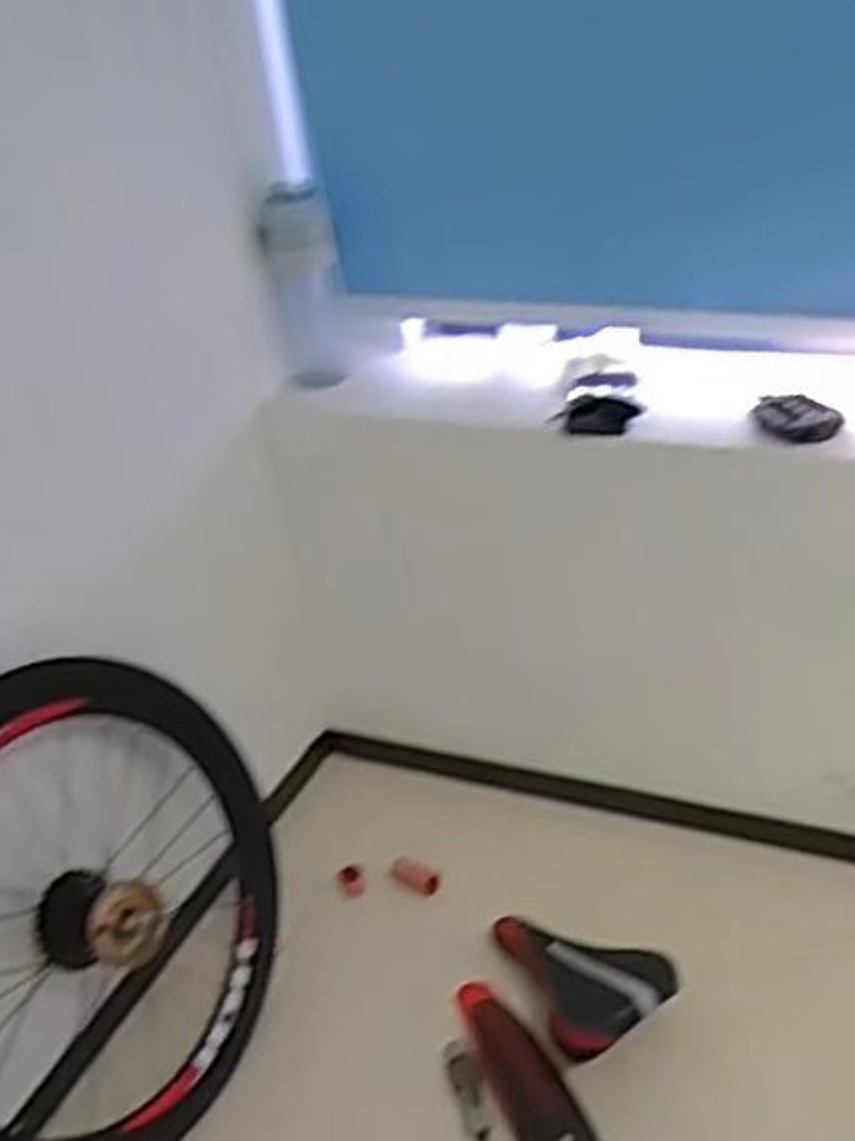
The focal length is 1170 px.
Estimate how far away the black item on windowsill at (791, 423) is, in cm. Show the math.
Edge pixels: (752, 421), (844, 417)
True size: about 10.1 cm
Apparent size = sqrt((844 - 752)^2 + (421 - 417)^2) = 92 px
Depth = focal length * true size / apparent size = 1170 * 10.1 / 92 = 128.4 cm
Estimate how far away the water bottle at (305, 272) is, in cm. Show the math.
Edge pixels: (283, 181), (328, 388)
True size: about 26.2 cm
Apparent size = sqrt((328 - 283)^2 + (388 - 181)^2) = 212 px
Depth = focal length * true size / apparent size = 1170 * 26.2 / 212 = 144.6 cm
